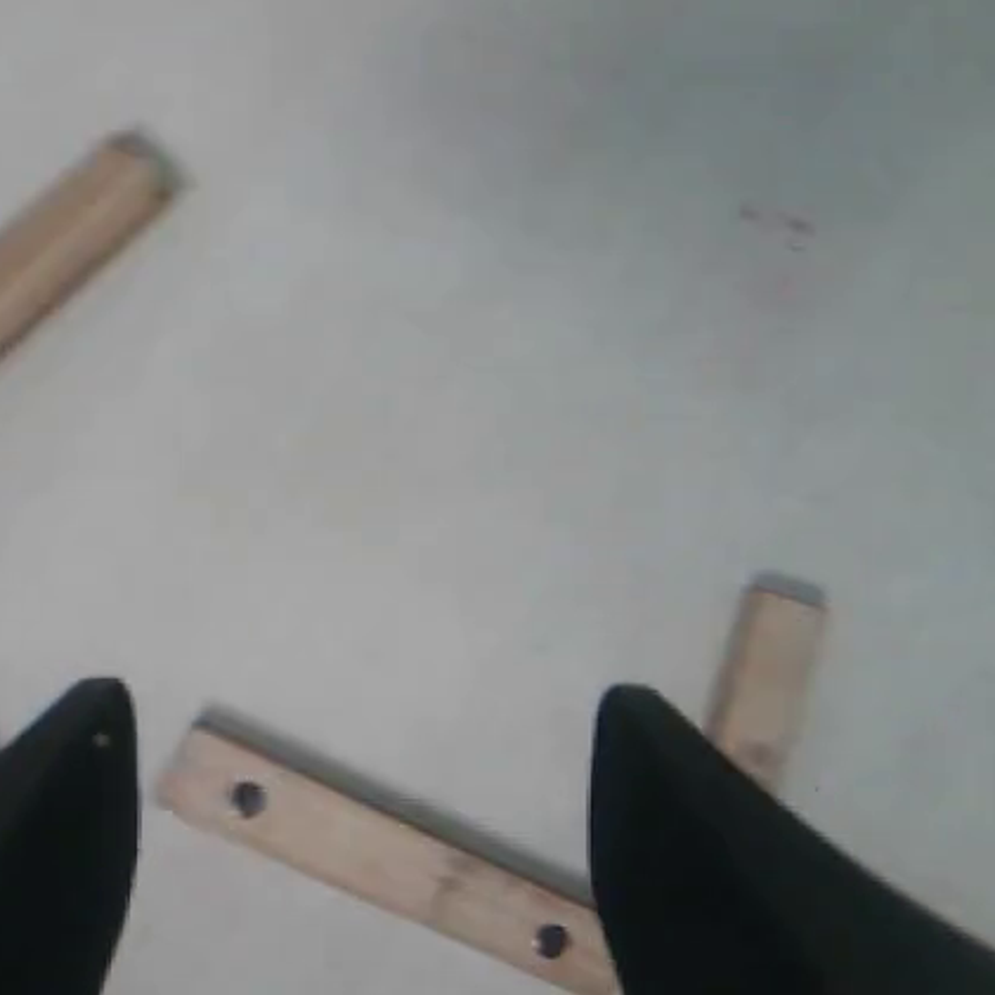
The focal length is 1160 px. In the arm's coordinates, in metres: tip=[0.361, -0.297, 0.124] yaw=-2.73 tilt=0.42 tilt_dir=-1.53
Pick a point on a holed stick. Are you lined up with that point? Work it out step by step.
Holed stick: pixel (395, 849)
Spot straight below the gripper: (269, 622)
Gap right in the picture ≈ 0.027 m
Gap up in the picture ≈ -0.047 m
Picture right, in the arm's axes = (cos(yaw), sin(yaw)) = (cos(-2.73), sin(-2.73)) = (-0.916, -0.400)
Picture up, in the arm's axes = (-sin(yaw), cos(yaw)) = (0.400, -0.916)
Move = gap right × picture right + gap up × picture up = 0.027 × (-0.916, -0.400) + (-0.047) × (0.400, -0.916) = (-0.044, 0.032) m
Goal = tip + move = (0.361, -0.297) + (-0.044, 0.032) = (0.317, -0.265) m
Length of the move = √((-0.044)² + 0.032²) = 0.054 m
Lined up (within 0.02 m)? 0.054 ≥ 0.02, so no
